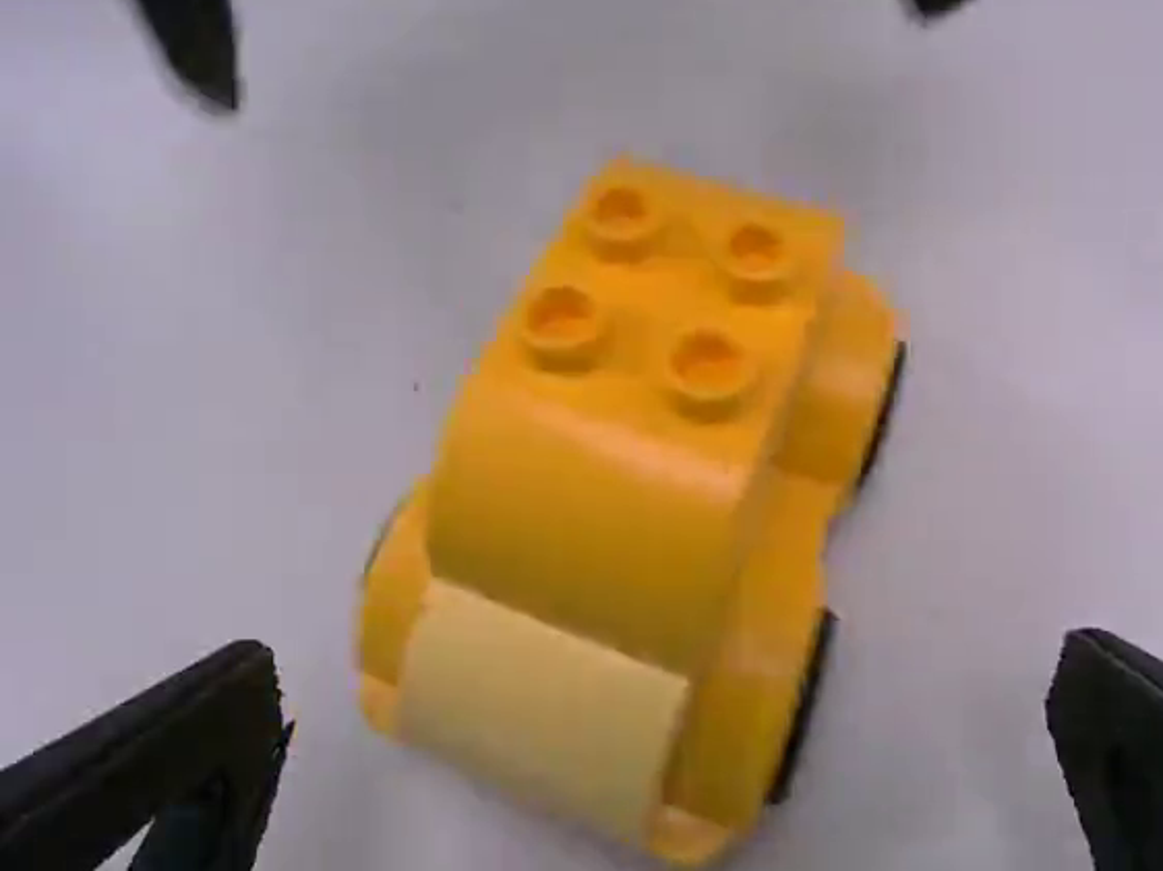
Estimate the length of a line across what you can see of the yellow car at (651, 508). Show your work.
Actual size ≈ 7.9 cm
Opposite edges: (523, 799), (787, 204)
Apparent size = √((787 − 523)² + (799 − 204)²) = 651 px
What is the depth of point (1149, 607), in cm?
13.1
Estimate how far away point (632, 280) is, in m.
0.10
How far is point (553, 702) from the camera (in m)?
0.09
